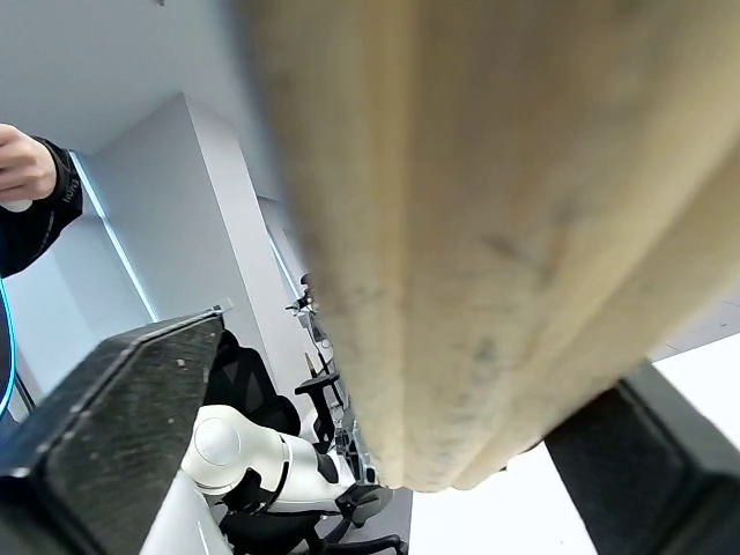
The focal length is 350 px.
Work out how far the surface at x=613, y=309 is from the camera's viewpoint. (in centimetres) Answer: about 4.9 cm
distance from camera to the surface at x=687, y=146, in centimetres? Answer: about 4.4 cm
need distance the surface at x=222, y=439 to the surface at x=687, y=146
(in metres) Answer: about 0.347 m
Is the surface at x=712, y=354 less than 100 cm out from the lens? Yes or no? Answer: yes
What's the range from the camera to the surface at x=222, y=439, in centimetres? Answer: about 31.1 cm
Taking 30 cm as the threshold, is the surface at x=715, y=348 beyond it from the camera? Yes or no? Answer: yes
